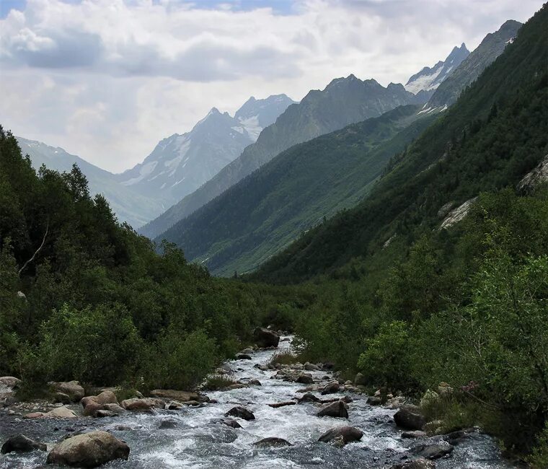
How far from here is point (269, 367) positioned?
177 ft

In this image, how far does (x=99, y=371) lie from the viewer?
33.4 meters

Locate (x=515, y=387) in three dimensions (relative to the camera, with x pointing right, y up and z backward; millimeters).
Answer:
(8424, -5352, -18250)

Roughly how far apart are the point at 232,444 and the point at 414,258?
26.0 metres

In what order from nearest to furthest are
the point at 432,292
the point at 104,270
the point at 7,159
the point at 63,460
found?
the point at 63,460
the point at 432,292
the point at 104,270
the point at 7,159

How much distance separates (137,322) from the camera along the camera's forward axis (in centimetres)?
4416

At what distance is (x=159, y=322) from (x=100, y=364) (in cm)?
1396

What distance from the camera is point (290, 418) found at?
2905cm

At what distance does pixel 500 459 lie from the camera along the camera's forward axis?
19.7 m

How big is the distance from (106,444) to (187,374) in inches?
652

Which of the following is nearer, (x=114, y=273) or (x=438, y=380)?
(x=438, y=380)

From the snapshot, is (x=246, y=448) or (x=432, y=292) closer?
(x=246, y=448)

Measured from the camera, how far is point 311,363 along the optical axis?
56.4 m

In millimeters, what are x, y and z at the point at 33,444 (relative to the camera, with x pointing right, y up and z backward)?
(-9420, -8206, -20469)

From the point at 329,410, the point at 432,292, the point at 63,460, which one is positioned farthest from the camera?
the point at 432,292

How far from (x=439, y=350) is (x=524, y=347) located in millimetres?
7420

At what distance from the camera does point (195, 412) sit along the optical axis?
3011 centimetres

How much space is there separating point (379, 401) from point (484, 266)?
35.4 ft

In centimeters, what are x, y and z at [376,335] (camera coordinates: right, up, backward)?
(744, -734, -3812)

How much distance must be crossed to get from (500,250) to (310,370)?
24.6m

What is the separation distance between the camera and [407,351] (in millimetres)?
33156

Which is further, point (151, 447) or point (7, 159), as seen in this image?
point (7, 159)

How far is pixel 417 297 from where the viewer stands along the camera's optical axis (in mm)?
42594
